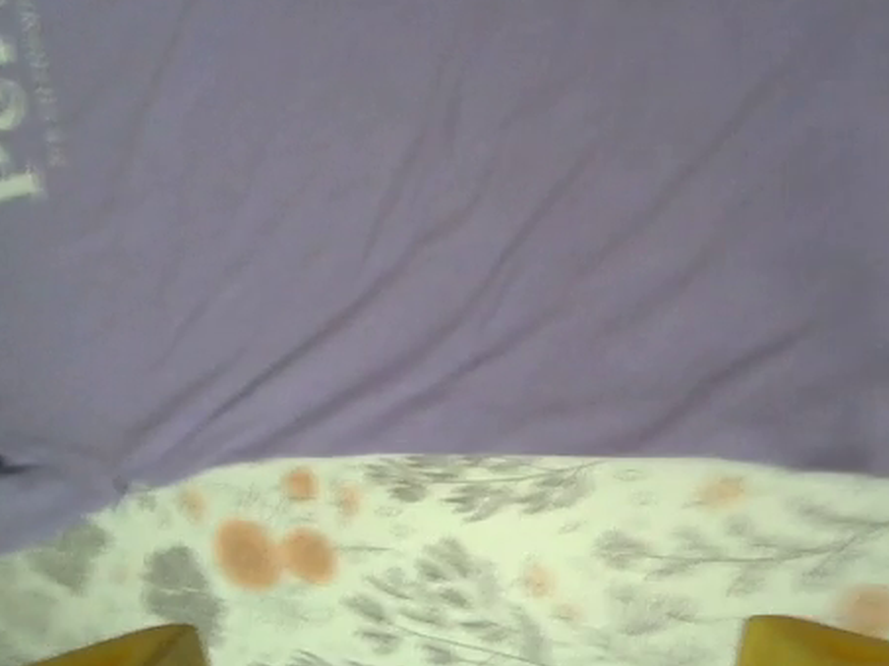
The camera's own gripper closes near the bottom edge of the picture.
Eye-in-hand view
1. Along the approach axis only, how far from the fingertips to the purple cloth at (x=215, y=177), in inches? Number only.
11.7
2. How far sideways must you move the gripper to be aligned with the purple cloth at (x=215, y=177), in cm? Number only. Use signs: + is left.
11.7
